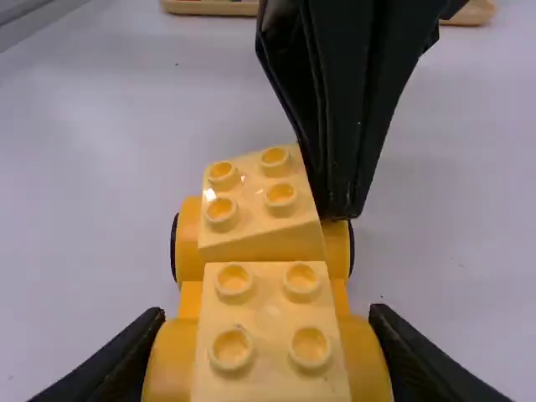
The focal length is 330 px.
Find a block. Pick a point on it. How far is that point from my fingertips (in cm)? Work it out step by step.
Where the fingertips would meet: pixel (271, 325), depth ≈ 9.5 cm
Block: pixel (269, 345), depth ≈ 7.0 cm
Ahead = object depth - fingertip depth = 7.0 - 9.5 = -2.5 cm
Right of the fingertips ≈ -0.1 cm
Down from the fingertips ≈ -0.5 cm
Straight-line distance = √(ahead² + right² + down²) = √((-2.5)² + (-0.1)² + (-0.5)²) = 2.6 cm
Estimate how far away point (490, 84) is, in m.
0.26
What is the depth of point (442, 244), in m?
0.14
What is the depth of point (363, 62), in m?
0.08
